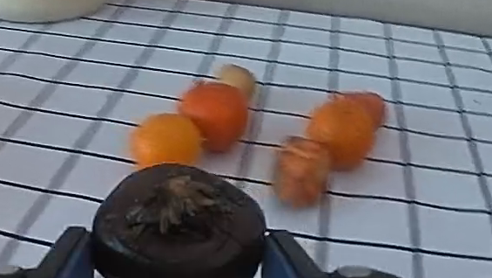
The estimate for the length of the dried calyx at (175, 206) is 0.8 in.
